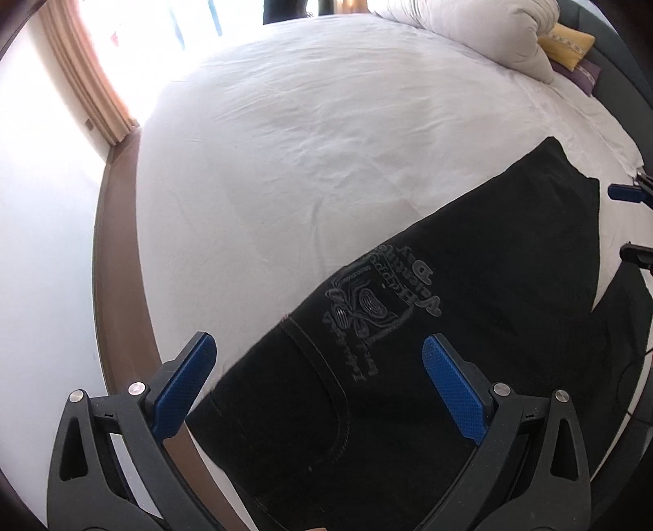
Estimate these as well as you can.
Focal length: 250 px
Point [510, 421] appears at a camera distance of 48 mm.
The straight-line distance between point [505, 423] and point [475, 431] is 15 mm.
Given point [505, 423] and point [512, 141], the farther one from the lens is point [512, 141].
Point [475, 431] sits 60 mm from the camera.
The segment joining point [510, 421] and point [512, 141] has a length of 527 mm.
